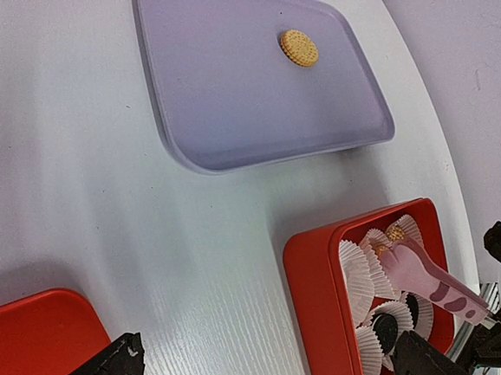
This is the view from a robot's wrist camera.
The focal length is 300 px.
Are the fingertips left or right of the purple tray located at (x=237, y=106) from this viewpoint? Right.
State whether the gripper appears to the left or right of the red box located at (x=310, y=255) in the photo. Left.
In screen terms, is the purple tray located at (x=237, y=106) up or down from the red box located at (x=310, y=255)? Up.
